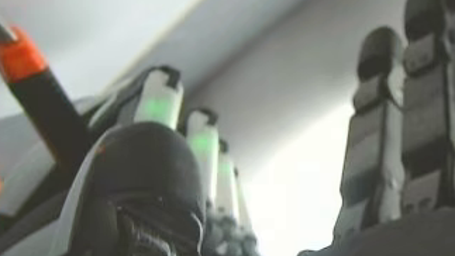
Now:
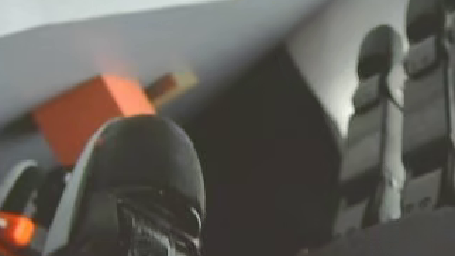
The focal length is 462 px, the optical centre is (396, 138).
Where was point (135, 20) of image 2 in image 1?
out of view
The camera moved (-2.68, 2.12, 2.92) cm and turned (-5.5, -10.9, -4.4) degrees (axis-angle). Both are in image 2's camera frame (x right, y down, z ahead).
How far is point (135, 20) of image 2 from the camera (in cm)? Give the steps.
In image 1: out of view, so can't triangulate
Depth ~ 28.3 cm
